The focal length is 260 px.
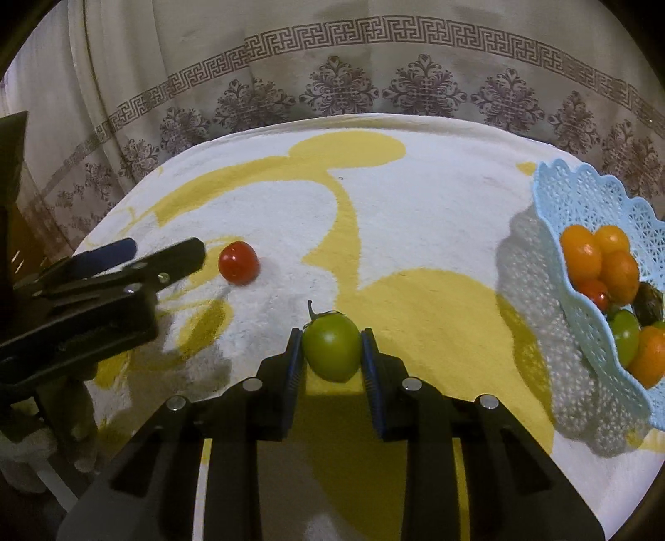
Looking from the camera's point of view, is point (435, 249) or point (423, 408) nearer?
point (423, 408)

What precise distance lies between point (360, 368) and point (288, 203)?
0.528 feet

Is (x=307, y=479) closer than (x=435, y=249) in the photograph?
Yes

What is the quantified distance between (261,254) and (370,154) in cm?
17.5

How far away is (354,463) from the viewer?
91 mm

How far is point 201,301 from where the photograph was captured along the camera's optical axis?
17.0 centimetres

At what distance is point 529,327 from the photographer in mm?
111

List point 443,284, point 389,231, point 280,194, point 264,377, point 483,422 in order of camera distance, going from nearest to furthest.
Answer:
point 483,422
point 264,377
point 443,284
point 389,231
point 280,194

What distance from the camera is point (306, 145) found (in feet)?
1.02

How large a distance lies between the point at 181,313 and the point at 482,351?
197 mm

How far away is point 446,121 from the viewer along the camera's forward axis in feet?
0.92

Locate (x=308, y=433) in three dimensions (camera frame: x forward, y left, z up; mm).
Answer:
(105, 10, -77)

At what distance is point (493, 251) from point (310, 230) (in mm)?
137

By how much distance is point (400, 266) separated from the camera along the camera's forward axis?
0.16 metres

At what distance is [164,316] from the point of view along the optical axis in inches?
6.48

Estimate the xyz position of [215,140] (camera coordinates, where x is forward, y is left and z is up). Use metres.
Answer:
(0.392, 0.210, 0.243)

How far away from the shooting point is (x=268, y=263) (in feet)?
0.60
